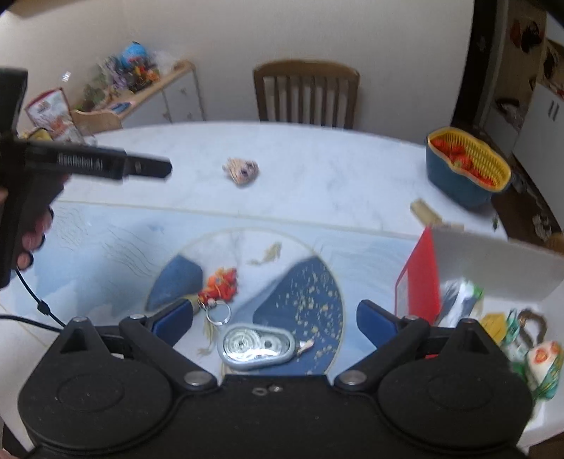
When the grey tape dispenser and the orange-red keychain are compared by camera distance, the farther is the orange-red keychain.
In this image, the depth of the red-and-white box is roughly 224 mm.
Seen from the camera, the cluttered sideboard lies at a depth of 854 mm.
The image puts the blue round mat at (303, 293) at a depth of 314 mm.
